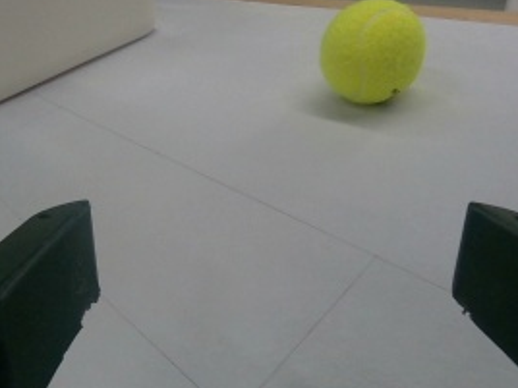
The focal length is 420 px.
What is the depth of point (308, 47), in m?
0.392
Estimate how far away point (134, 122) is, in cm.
32.3
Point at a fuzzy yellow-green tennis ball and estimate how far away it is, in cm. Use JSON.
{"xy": [374, 41], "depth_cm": 25.0}
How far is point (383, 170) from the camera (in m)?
0.235
